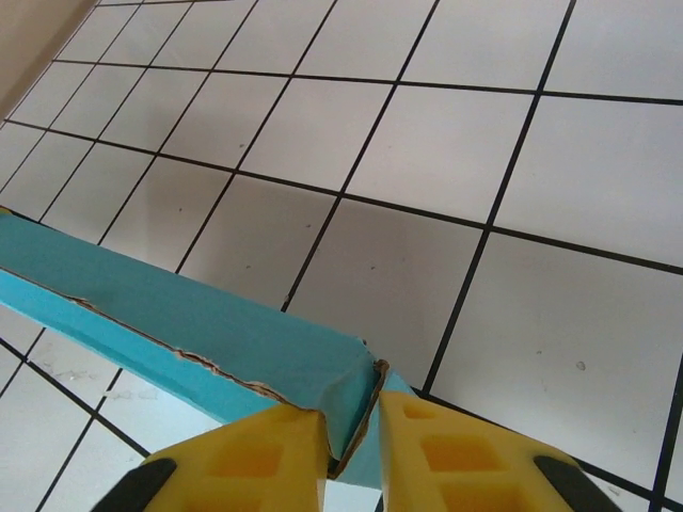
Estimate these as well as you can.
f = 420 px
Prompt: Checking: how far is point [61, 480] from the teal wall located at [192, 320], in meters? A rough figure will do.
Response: Approx. 0.25 m.

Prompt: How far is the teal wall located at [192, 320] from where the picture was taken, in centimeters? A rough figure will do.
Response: Approx. 11 cm.

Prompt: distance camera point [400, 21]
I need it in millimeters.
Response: Approx. 339 mm.

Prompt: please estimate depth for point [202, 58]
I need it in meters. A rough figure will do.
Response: Approx. 0.42 m.

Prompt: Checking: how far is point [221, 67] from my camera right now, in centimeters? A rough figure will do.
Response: Approx. 40 cm.

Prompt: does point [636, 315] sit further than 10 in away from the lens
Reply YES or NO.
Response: NO.

